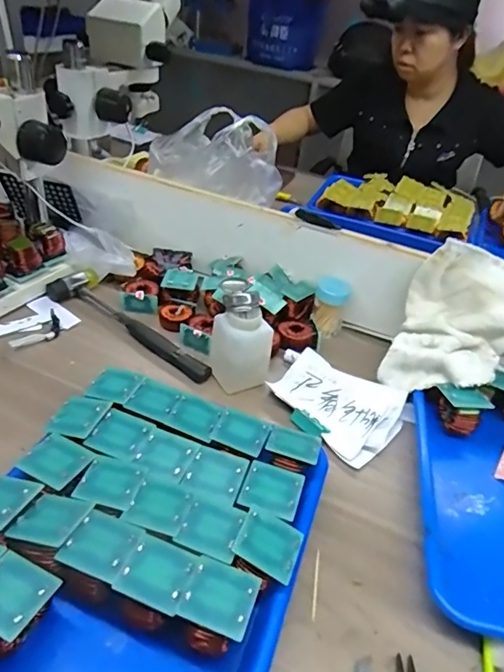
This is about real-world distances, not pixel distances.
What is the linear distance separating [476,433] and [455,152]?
945 mm

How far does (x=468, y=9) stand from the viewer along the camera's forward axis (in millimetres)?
1070

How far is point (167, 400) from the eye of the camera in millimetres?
482

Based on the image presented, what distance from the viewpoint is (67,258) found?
2.347 feet

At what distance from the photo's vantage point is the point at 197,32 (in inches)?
85.44

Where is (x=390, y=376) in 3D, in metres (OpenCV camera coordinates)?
(0.167, 0.049, 0.597)

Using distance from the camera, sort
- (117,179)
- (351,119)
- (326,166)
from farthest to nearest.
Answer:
(326,166), (351,119), (117,179)

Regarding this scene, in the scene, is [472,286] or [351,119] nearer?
[472,286]

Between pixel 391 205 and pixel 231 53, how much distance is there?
1535 millimetres

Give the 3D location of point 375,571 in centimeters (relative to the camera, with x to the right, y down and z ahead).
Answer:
(10.5, 20.0, 42.0)

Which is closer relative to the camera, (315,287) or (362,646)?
(362,646)

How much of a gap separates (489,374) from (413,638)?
294 millimetres

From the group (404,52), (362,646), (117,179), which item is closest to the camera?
(362,646)

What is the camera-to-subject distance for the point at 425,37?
3.583 ft

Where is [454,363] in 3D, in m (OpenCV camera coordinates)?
(0.228, 0.031, 0.560)

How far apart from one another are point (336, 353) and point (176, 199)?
1.082 feet

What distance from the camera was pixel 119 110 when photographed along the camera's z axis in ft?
2.709

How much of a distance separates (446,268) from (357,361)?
0.168 metres

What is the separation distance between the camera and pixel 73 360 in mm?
599

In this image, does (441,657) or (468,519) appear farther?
(468,519)

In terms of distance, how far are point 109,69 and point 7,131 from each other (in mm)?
292

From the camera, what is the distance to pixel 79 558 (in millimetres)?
348

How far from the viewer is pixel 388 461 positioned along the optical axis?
0.515 m
